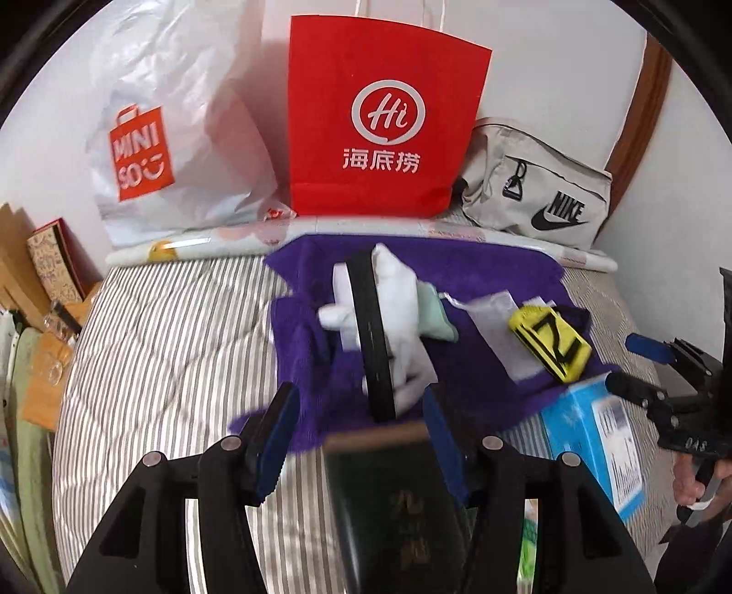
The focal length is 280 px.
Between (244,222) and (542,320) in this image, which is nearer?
(542,320)

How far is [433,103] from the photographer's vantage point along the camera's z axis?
0.246m

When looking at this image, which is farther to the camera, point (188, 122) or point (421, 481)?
point (188, 122)

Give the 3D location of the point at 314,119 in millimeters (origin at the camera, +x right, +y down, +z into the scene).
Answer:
(-53, -223, 255)

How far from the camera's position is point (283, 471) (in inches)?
7.43

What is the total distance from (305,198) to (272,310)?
0.198 meters

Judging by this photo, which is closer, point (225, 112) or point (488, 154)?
point (225, 112)

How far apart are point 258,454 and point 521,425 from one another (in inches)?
10.04

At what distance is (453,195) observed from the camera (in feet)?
1.385

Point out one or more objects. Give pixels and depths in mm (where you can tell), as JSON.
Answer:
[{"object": "striped bed", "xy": [174, 343], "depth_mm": 236}, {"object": "black watch strap", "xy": [373, 338], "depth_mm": 213}, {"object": "dark book", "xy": [394, 507], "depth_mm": 131}, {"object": "white glove", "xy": [394, 292], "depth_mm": 215}, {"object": "white Miniso bag", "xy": [151, 137]}, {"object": "purple towel", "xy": [480, 269], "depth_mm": 325}]

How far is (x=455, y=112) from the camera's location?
0.844 ft

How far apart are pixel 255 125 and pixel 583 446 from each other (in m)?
0.479

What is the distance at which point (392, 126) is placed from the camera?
27.1cm

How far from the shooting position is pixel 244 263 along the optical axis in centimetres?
30.5

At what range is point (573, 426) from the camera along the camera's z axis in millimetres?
185

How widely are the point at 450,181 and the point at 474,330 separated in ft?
0.697

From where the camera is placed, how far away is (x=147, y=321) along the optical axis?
243 millimetres

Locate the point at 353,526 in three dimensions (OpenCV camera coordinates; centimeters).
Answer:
(-0.4, 11.5, 12.3)
